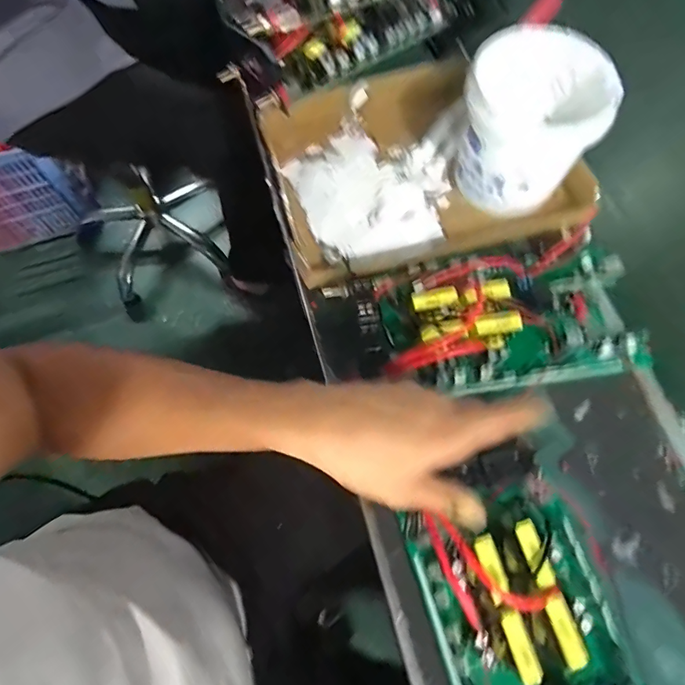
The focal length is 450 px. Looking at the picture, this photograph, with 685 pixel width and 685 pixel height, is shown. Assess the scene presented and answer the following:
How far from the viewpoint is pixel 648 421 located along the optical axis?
396mm

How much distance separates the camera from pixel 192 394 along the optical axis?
289 mm

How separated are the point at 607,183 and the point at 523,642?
1.363m

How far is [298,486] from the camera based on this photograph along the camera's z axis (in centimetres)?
59.0

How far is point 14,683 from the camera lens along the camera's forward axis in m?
0.199

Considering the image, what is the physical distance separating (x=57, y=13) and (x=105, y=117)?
0.165 meters

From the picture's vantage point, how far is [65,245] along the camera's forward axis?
1.305m

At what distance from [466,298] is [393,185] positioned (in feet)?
0.571

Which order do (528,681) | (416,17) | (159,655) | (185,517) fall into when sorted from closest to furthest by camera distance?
(528,681) < (159,655) < (416,17) < (185,517)

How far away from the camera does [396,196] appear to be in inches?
19.05

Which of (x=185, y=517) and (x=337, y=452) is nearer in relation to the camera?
(x=337, y=452)

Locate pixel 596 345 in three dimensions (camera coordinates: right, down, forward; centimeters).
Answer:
(23.7, 0.2, 41.6)

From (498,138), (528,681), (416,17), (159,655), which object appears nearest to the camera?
(528,681)

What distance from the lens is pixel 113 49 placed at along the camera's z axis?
765mm

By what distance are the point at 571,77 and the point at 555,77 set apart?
15 millimetres

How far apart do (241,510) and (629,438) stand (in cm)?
44.6

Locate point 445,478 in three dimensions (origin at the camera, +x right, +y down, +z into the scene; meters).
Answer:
(0.066, 0.087, 0.284)

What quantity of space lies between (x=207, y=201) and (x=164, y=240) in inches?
6.63

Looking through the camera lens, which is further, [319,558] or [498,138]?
[319,558]

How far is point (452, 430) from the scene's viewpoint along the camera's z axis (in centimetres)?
27.0

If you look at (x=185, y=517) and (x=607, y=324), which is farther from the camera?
(x=185, y=517)

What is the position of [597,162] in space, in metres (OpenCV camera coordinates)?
(0.746, -0.526, 1.302)

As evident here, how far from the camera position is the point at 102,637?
0.278 metres
